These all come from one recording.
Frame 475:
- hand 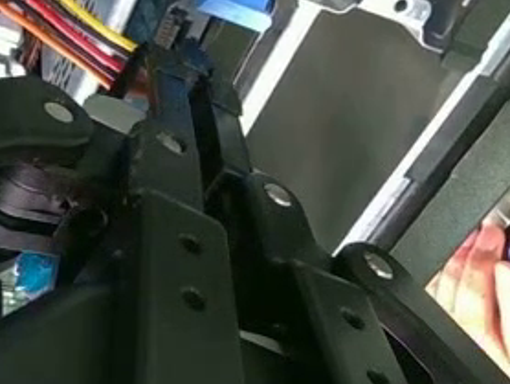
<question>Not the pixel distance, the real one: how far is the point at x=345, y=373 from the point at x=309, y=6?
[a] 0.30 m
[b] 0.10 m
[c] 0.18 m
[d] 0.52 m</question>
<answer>[b]</answer>
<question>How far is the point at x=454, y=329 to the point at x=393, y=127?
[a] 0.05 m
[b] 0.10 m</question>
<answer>[b]</answer>
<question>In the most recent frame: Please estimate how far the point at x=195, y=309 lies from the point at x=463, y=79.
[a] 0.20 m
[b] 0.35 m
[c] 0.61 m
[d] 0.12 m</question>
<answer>[d]</answer>
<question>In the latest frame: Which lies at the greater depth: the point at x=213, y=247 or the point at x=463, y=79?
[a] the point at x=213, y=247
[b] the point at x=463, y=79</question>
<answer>[b]</answer>
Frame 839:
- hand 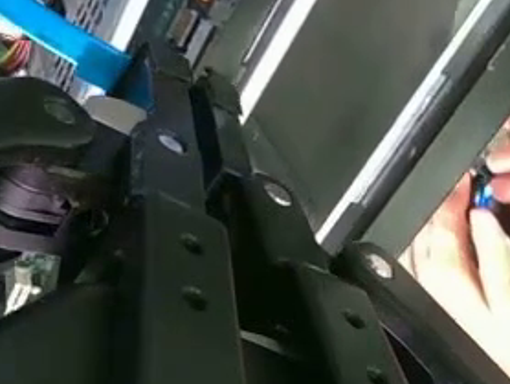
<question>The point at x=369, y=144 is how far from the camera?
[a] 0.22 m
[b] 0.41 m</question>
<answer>[a]</answer>
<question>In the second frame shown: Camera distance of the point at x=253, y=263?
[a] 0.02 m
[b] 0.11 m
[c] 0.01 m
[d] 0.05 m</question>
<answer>[b]</answer>
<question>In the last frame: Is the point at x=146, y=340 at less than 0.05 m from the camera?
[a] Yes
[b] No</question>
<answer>[b]</answer>
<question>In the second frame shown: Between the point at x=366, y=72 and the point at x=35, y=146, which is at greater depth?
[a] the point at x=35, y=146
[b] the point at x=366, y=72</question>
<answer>[b]</answer>
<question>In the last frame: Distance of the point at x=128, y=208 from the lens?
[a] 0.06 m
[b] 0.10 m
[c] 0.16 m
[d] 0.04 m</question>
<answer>[b]</answer>
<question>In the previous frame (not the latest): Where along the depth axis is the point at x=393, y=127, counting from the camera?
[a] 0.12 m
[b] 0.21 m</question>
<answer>[b]</answer>
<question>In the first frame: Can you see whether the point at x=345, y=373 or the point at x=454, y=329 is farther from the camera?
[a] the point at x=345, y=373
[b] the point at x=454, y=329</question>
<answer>[b]</answer>
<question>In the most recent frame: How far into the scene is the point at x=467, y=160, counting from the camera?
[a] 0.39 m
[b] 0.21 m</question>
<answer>[b]</answer>
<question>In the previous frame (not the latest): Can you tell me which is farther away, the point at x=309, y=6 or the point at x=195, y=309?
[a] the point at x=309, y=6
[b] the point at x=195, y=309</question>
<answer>[a]</answer>
